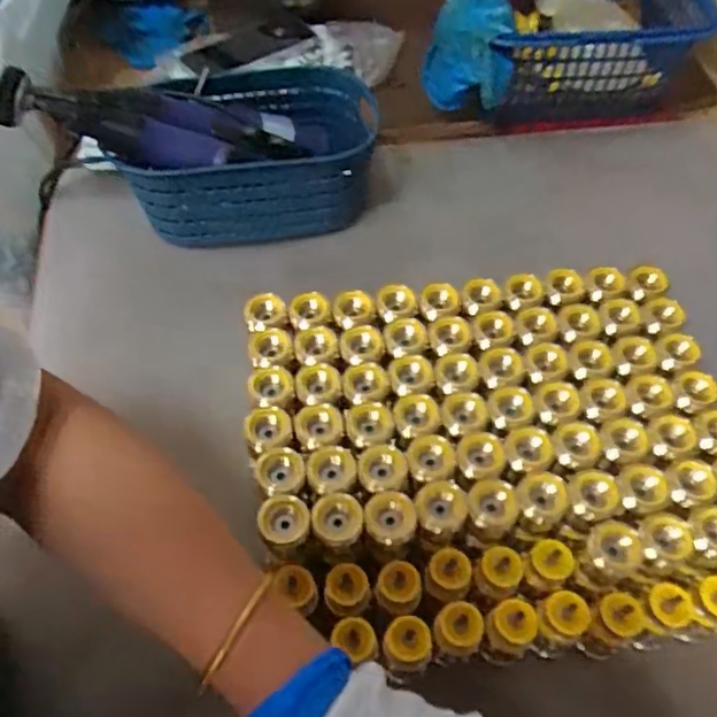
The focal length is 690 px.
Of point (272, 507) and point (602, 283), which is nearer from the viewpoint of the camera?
point (272, 507)

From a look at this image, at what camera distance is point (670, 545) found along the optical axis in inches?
16.20

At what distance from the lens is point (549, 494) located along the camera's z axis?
0.427 meters

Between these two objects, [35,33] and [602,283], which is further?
[35,33]

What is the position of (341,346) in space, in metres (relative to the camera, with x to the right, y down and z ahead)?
(-0.012, -0.009, 0.486)

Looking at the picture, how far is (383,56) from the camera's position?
0.792 metres

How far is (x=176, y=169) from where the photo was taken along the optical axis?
1.863 ft

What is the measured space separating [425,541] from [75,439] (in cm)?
22.5

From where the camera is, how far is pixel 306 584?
40.9 cm

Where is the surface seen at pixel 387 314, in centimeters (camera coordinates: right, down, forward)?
(2.1, -3.2, 49.9)

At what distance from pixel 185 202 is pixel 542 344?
322 millimetres

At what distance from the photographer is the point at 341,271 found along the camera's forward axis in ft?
2.116

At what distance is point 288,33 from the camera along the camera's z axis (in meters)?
0.820

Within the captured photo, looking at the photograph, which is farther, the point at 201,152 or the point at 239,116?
the point at 239,116

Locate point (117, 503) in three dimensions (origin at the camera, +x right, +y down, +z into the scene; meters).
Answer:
(-0.123, 0.074, 0.350)

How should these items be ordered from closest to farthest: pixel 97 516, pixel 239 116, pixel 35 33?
pixel 97 516
pixel 239 116
pixel 35 33

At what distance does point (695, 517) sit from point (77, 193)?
0.589 metres

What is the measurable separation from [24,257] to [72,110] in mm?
196

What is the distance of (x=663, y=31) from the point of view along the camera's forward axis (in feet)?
2.057

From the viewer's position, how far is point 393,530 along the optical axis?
416 mm

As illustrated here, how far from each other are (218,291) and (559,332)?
0.315m

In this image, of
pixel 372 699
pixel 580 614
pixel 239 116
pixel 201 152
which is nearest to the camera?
pixel 372 699

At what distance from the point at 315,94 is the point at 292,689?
1.736 feet
